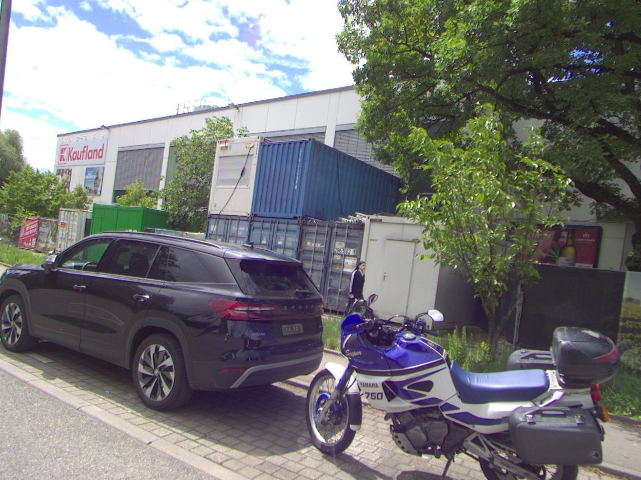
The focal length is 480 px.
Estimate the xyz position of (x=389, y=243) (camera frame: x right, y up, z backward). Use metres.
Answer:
(1.90, -0.09, -13.55)

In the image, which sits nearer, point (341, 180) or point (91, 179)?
point (341, 180)

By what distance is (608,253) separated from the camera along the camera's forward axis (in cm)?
2118

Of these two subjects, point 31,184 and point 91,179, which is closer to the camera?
point 31,184

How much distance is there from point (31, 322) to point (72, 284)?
1011mm

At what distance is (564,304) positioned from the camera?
34.1ft

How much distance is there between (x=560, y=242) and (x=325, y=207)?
472 inches

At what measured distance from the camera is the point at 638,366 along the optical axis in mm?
9457

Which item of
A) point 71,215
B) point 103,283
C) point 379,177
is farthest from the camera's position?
point 71,215

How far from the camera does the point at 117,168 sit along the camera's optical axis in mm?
41990

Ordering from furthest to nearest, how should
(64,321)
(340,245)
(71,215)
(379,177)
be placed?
(71,215) → (379,177) → (340,245) → (64,321)

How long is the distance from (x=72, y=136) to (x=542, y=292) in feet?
162

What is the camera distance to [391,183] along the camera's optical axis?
65.0 ft

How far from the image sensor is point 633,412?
6139 millimetres

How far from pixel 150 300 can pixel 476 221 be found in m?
4.56

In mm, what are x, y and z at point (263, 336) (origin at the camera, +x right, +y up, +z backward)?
(-517, -840, -4297)

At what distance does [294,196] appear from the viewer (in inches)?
632

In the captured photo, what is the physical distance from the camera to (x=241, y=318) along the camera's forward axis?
4160mm

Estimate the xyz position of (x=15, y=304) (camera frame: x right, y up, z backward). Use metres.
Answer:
(-3.88, -0.78, -5.82)

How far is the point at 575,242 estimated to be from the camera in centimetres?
2189

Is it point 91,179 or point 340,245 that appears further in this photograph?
point 91,179

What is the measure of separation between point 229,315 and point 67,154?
51916mm

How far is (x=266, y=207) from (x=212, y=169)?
4943 millimetres
